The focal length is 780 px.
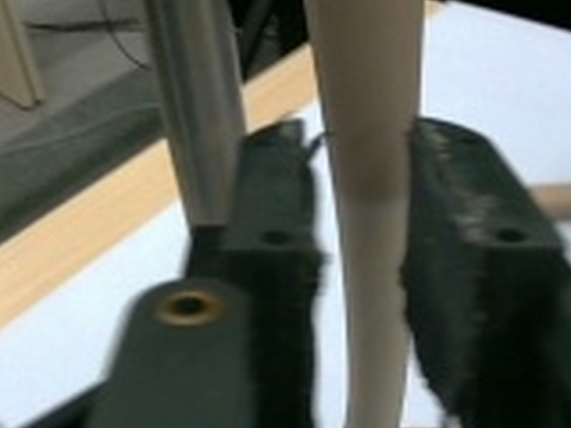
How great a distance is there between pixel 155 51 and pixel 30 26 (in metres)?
2.143

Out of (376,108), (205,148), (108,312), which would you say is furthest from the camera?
(108,312)

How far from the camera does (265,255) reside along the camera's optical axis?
0.079 meters

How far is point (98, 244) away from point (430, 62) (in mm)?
311

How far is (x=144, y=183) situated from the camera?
23.21 inches

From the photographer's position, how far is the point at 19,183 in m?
1.621

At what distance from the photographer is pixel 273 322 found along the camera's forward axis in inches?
3.15

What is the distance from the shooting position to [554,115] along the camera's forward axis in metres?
0.575

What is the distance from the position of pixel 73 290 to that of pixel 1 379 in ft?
0.226

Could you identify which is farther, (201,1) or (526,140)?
(526,140)

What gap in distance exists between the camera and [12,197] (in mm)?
1590

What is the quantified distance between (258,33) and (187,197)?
1.486 meters

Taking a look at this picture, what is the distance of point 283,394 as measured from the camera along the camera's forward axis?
8.2cm

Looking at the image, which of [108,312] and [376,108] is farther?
[108,312]

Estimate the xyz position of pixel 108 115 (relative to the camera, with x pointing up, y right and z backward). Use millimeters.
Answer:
(228, -406, -1777)

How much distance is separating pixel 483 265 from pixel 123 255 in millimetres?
448

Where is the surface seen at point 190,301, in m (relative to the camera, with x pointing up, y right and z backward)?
(-0.008, -0.009, -0.074)

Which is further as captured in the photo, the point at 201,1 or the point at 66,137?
the point at 66,137

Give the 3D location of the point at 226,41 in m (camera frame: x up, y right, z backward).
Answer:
(0.035, -0.012, -0.152)

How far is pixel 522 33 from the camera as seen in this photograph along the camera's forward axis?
0.669 m

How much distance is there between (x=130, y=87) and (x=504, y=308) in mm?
1853

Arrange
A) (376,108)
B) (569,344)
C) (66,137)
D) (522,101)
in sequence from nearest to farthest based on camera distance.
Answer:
1. (569,344)
2. (376,108)
3. (522,101)
4. (66,137)

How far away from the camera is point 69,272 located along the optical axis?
526mm
